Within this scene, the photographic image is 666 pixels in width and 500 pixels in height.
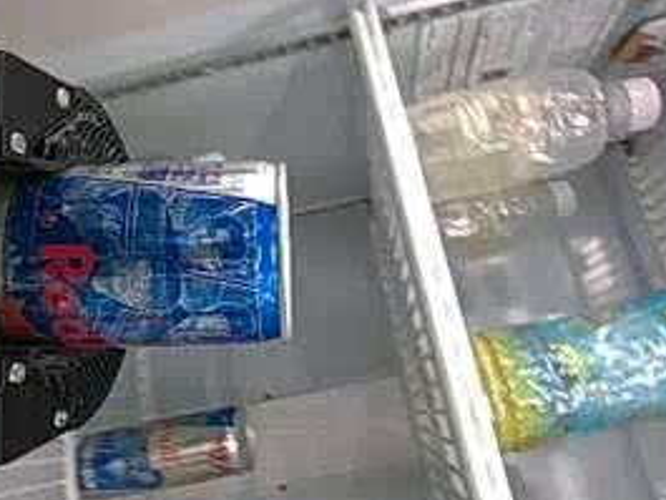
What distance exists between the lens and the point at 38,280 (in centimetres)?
13.6

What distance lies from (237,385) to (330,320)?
12.3 cm

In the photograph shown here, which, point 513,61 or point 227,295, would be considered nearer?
point 227,295

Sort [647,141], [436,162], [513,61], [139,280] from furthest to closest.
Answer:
1. [647,141]
2. [513,61]
3. [436,162]
4. [139,280]

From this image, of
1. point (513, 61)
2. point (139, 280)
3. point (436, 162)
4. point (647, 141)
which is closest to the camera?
point (139, 280)

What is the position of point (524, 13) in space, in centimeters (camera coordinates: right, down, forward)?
(12.2, -15.1, 35.6)

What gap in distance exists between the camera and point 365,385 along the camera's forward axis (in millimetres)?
561

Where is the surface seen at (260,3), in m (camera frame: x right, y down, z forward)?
(-0.041, -0.138, 0.304)

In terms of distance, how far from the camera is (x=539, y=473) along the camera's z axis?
0.544 meters

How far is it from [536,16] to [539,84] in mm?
78

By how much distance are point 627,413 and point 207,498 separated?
42.7 centimetres

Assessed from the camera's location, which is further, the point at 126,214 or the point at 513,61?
the point at 513,61

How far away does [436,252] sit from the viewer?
0.251m

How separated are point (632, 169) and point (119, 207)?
0.585 meters

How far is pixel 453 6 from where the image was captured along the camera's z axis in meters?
0.336

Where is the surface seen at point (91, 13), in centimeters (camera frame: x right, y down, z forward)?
(-12.9, -12.6, 28.5)

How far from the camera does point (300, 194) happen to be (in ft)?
1.831

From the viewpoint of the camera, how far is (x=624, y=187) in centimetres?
59.6

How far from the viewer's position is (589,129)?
30.7cm

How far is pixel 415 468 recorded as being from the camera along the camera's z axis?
54.1 centimetres

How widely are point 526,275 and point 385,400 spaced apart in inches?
7.95

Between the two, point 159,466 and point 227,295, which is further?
point 159,466

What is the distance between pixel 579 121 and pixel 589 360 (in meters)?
0.128
